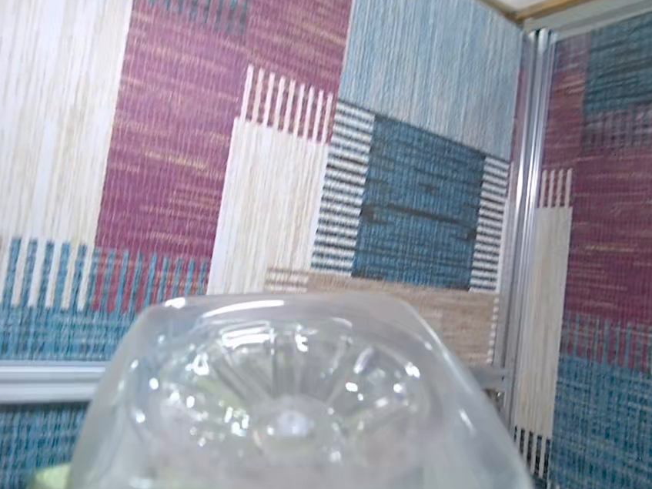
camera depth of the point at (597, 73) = 33.4 in
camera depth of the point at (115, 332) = 21.0 in
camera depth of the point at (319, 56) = 25.4 in
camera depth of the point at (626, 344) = 30.7 in
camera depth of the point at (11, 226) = 18.3 in
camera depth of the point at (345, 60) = 26.4 in
